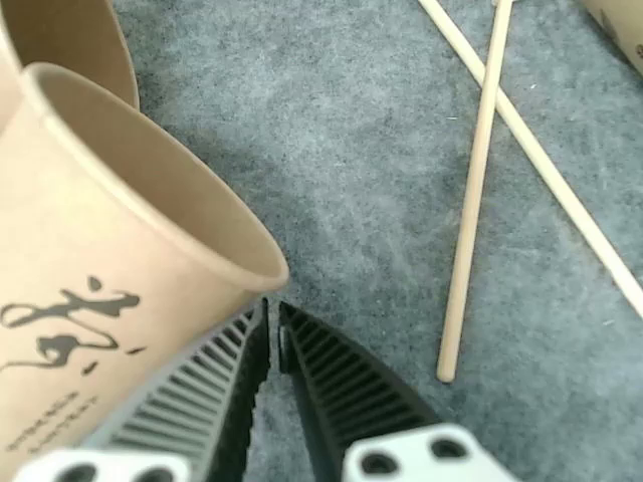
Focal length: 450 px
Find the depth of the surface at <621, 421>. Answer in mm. 151mm
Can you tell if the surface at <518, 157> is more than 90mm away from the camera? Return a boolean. True
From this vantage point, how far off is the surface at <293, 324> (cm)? 12.1cm
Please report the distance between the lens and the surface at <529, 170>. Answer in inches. 7.0in
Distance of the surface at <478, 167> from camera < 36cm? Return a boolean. True
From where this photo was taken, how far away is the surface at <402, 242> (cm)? 16.9cm
